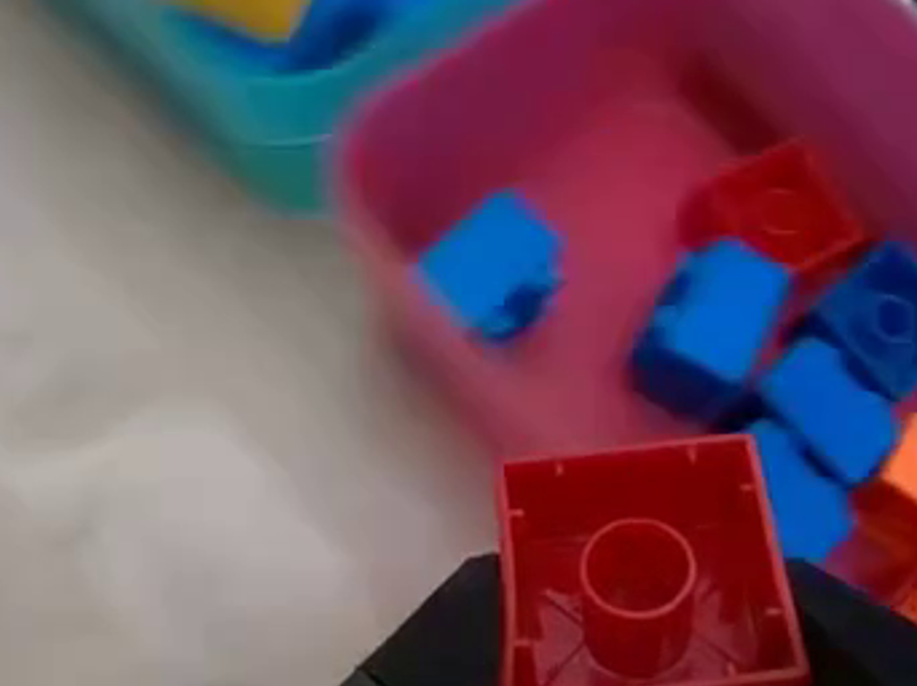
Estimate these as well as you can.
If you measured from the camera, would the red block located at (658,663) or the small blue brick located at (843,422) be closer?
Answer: red block
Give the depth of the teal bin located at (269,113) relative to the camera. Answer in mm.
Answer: 177
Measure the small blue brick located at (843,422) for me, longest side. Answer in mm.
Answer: 32
